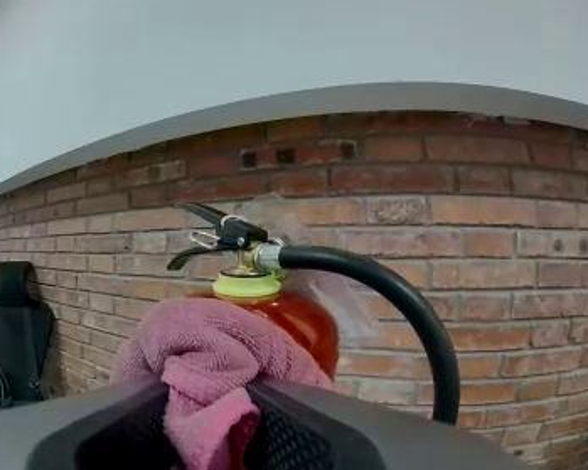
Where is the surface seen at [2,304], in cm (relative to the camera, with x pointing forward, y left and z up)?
(51.6, 103.3, -25.2)

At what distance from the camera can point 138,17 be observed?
0.404m

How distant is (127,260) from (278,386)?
62.4 centimetres

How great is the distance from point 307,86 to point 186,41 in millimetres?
257

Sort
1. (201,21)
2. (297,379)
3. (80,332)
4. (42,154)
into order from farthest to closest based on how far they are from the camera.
(80,332), (42,154), (201,21), (297,379)

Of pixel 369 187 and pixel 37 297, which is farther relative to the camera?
pixel 37 297

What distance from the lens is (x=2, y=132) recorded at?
0.474 metres

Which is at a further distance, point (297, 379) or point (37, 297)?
point (37, 297)

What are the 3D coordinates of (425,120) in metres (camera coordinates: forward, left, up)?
(0.481, -0.261, 0.216)

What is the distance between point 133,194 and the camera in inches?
21.92

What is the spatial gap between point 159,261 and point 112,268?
167 mm

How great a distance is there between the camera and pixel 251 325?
99mm

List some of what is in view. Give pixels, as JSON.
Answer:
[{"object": "brick wall", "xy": [555, 229]}]

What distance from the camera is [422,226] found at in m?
0.480

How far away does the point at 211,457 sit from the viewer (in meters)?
0.073

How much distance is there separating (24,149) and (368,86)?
34.12 inches

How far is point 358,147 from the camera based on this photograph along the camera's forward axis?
0.496m

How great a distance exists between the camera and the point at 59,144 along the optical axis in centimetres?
42.8
